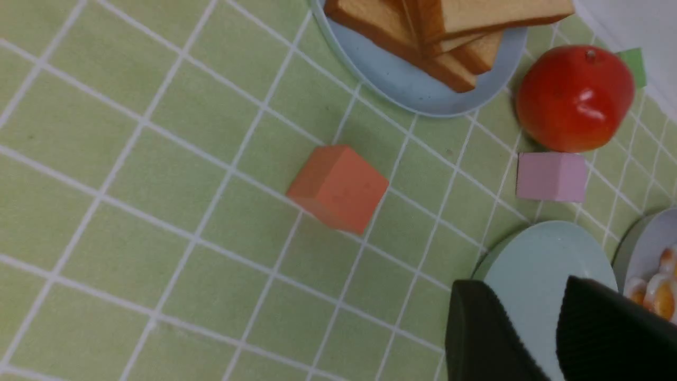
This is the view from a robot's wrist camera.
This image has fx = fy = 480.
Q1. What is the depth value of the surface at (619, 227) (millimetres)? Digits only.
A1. 464

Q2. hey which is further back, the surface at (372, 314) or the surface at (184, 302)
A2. surface at (372, 314)

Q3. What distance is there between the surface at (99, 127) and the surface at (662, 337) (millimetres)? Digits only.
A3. 225

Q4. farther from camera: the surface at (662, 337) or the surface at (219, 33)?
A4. surface at (219, 33)

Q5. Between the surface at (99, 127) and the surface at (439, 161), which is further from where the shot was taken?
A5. surface at (439, 161)

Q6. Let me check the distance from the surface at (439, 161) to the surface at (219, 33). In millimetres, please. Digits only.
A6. 169

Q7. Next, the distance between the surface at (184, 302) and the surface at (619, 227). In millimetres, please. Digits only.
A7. 413

